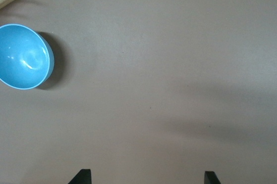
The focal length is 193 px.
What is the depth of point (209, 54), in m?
0.45
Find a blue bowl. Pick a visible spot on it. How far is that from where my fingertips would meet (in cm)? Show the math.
Where the fingertips would meet: pixel (148, 181), depth ~ 16.4 cm
Blue bowl: pixel (22, 56), depth ~ 43.8 cm
Ahead = object depth - fingertip depth = 43.8 - 16.4 = 27.4 cm
Right of the fingertips ~ -30.6 cm
Down from the fingertips ~ -18.4 cm
Total distance = sqrt(ahead**2 + right**2 + down**2) = sqrt(27.4**2 + (-30.6)**2 + (-18.4)**2) = 45.0 cm
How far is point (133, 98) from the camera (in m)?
0.47
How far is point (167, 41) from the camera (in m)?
0.44
